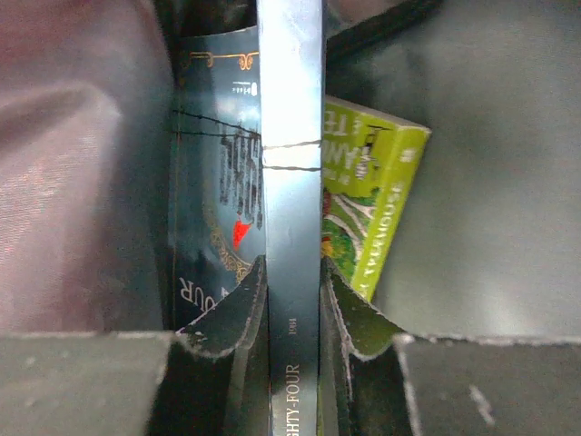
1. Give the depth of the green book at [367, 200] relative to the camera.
About 0.187 metres.
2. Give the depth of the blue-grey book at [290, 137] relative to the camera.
About 0.097 metres.
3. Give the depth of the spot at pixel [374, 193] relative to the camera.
About 0.184 metres.
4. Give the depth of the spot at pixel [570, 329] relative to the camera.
About 0.130 metres.
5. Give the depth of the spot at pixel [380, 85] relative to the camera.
About 0.197 metres.
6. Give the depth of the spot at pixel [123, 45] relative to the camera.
About 0.148 metres.
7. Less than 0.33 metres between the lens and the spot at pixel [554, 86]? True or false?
True.
